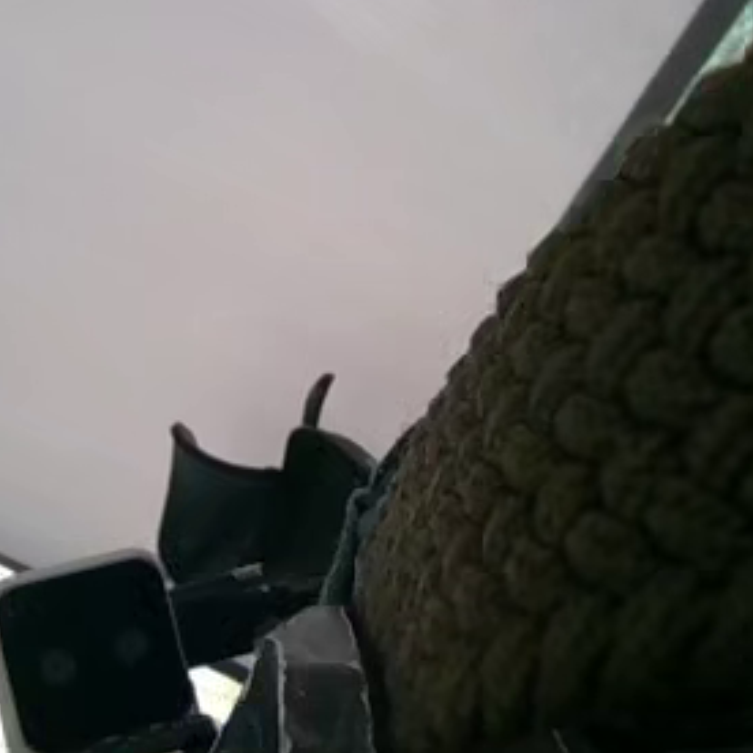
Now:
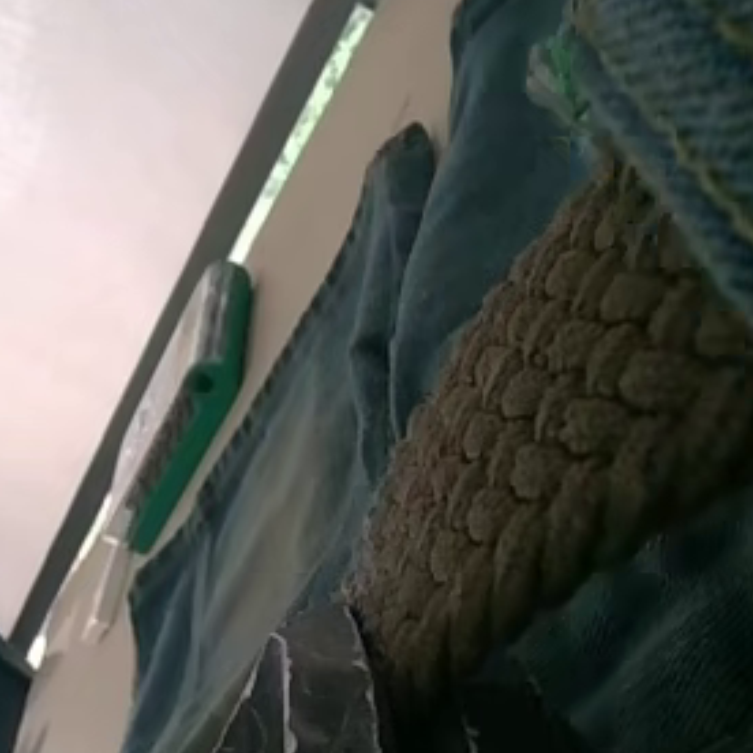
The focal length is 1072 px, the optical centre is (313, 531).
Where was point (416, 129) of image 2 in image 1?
out of view
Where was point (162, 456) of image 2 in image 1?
hidden
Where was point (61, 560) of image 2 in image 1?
hidden
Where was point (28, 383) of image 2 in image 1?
[445, 240]
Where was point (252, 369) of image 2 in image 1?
hidden
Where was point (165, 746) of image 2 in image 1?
hidden
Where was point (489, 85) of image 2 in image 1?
out of view
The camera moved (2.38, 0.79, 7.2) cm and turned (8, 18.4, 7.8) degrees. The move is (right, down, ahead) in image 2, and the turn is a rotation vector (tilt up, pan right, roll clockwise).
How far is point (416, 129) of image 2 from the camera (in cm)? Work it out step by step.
Match in image 1: out of view, so can't triangulate
Depth by eye ~ 42.7 cm
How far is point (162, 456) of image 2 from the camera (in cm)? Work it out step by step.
Match in image 1: hidden, so can't triangulate
Depth by eye ~ 61.3 cm
